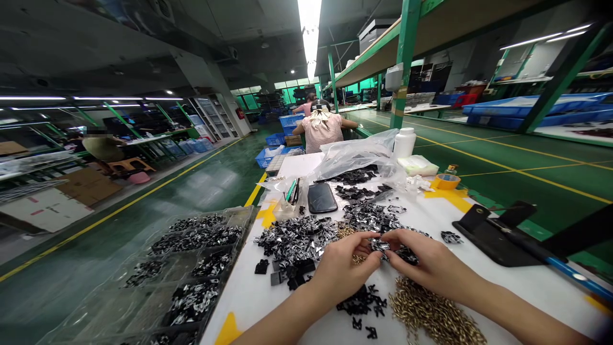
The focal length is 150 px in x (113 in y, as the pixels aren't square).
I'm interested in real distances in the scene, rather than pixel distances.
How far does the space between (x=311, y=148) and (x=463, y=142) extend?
3.211 feet

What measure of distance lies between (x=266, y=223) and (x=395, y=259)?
1.053ft

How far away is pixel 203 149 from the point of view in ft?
13.641

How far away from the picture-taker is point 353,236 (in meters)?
0.235

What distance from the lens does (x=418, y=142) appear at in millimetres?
864

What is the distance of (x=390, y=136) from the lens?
0.682 m

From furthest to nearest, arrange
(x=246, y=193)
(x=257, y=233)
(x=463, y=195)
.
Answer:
(x=246, y=193) → (x=463, y=195) → (x=257, y=233)

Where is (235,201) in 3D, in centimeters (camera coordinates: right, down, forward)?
(-88.5, 43.3, 173.3)

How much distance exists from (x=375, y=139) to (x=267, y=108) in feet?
26.035

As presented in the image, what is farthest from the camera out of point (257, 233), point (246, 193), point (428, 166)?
point (246, 193)

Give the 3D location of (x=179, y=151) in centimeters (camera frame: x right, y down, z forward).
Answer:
(-366.8, -74.3, 417.6)

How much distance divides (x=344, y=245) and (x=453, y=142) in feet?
3.243

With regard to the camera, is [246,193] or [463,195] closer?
[463,195]

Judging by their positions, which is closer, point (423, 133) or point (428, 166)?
point (428, 166)

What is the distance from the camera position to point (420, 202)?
417 millimetres

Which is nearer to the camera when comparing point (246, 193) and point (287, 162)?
point (287, 162)

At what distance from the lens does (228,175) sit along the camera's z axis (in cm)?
248.9

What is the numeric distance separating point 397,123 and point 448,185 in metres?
0.440

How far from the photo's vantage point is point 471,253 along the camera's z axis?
0.281m

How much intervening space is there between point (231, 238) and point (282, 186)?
0.292 meters

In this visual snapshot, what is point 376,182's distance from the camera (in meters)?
0.549

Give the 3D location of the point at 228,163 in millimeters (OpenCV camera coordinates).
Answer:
(-1659, -227, 2991)

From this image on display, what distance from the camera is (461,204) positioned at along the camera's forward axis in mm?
400
